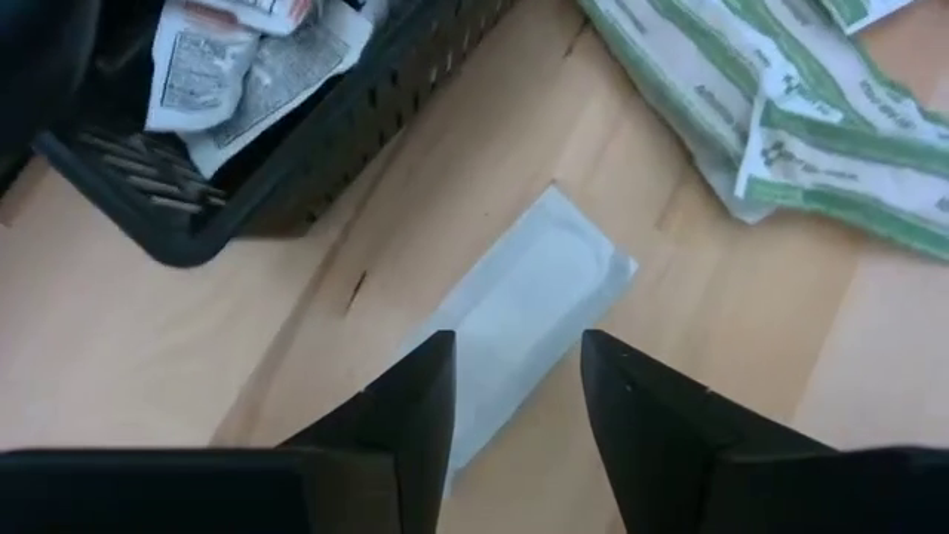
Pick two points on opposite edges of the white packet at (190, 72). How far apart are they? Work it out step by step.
True span ≈ 2.3 cm
Endpoints: (154, 62), (242, 87)
Span in the image = sqrt((242 - 154)^2 + (87 - 62)^2) = 91 px
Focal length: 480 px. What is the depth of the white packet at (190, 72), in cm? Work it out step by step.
Depth = focal length * true span / span in the image = 480 * 2.3 / 91 = 12.1 cm
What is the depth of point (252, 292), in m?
0.13
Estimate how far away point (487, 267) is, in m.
0.13
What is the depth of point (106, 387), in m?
0.13
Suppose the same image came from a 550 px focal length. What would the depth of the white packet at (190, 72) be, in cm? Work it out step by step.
Depth = focal length * true span / span in the image = 550 * 2.3 / 91 = 13.9 cm
